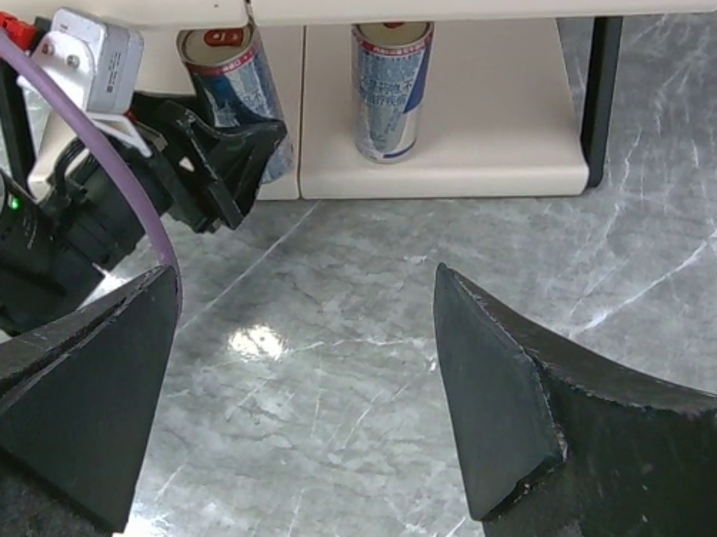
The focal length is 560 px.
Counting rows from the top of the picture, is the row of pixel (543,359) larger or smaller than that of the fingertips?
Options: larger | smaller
larger
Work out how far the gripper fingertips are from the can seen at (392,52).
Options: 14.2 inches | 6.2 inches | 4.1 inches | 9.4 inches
9.4 inches
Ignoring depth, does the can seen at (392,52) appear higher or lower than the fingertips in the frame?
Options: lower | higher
higher
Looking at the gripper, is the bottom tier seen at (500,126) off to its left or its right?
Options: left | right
right
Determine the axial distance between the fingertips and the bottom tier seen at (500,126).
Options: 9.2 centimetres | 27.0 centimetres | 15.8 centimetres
27.0 centimetres
